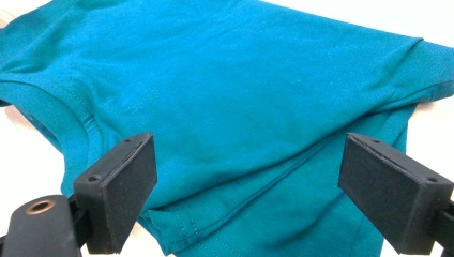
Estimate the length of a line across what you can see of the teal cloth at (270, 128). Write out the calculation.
Physical size ≈ 25.9 cm
Edges: (36, 128), (406, 128)
Size in the image = 406 - 36 = 370 px
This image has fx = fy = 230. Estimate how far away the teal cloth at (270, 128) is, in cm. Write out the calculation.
Distance from the camera = focal length × physical size / size in the image = 230 × 25.9 / 370 = 16.1 cm
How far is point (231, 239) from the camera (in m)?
0.12
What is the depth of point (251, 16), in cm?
22.4
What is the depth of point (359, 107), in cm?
14.9
